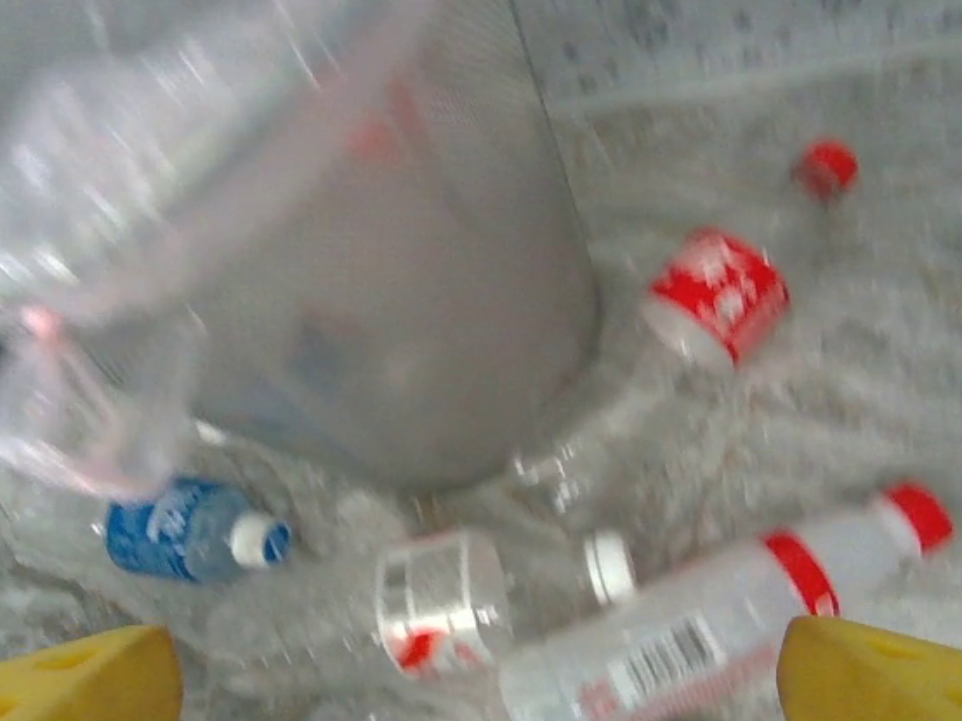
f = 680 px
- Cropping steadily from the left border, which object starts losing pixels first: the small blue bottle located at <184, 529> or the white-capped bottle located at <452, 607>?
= the small blue bottle
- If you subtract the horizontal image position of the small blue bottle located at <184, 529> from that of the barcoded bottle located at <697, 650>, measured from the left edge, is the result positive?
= yes
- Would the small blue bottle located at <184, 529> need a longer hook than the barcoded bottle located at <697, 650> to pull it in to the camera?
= yes
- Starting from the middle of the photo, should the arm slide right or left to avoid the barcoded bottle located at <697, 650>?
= left
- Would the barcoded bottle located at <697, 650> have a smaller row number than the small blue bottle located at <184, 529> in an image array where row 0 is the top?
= no
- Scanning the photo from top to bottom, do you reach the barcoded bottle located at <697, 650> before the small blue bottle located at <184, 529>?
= no
